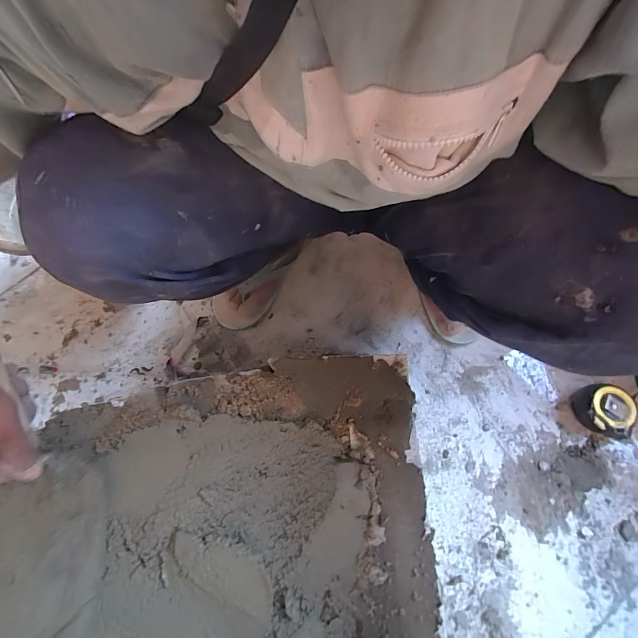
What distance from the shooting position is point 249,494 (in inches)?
13.75

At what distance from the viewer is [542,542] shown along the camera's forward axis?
448mm

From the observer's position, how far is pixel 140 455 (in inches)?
14.58

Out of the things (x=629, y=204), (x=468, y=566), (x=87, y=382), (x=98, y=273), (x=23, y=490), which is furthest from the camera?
(x=87, y=382)

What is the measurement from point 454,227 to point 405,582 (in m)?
0.335

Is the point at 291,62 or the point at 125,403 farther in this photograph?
the point at 125,403

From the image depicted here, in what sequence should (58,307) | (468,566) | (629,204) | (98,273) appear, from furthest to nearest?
(58,307) > (468,566) > (98,273) > (629,204)

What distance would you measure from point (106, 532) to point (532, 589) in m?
0.518

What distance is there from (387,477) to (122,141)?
1.251ft

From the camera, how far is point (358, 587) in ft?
1.030

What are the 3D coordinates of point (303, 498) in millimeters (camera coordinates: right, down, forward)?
(-16, 187, 343)

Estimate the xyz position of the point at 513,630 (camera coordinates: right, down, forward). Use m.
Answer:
(0.242, 0.389, 0.415)

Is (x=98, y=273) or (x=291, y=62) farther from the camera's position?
(x=98, y=273)

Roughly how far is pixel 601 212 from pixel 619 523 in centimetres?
47.6

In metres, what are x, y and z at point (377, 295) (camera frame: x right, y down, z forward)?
(0.107, -0.043, 0.612)

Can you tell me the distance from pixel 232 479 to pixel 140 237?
260 mm

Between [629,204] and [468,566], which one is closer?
[629,204]

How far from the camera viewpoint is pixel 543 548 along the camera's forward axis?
0.446m

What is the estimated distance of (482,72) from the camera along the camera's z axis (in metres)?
0.166

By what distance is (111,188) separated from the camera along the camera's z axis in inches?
9.11

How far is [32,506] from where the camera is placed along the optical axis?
343 mm

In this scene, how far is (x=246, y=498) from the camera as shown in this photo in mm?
348

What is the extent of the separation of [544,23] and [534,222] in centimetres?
11.5
